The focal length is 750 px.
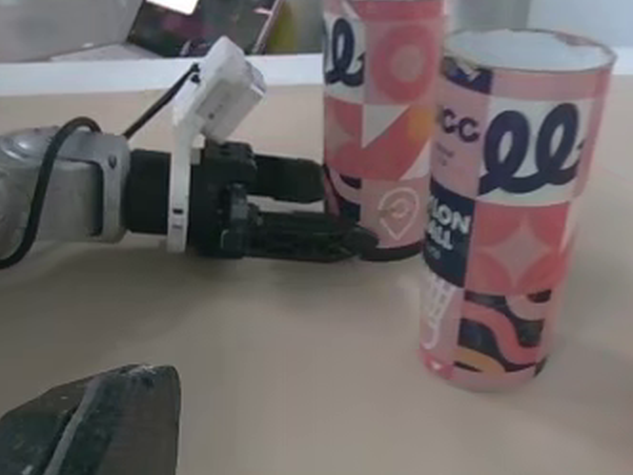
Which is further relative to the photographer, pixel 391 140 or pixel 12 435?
pixel 391 140

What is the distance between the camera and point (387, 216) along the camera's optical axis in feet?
1.427

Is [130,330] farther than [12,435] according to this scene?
Yes

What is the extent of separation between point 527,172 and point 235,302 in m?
0.185

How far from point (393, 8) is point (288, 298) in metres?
0.159

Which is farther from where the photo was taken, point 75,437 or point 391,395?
point 391,395

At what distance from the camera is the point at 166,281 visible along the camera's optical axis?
1.415 feet

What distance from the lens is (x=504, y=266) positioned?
30.8 centimetres

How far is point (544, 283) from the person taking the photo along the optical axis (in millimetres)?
317

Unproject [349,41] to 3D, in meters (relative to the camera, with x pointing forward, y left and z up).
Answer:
(0.396, -0.018, 0.100)

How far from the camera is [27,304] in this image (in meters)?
0.410

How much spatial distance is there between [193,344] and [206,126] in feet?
0.412

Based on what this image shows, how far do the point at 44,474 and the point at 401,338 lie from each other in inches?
12.69

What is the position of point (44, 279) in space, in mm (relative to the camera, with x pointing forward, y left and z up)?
(432, 153, -24)

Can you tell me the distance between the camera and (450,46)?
0.306m

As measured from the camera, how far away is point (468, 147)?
29.6 cm

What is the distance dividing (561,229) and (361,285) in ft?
0.468

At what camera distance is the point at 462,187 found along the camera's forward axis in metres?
0.302

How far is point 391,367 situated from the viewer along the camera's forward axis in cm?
35.8

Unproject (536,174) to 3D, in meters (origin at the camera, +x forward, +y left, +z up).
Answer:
(0.292, -0.086, 0.024)

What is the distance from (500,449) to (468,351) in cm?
4.6
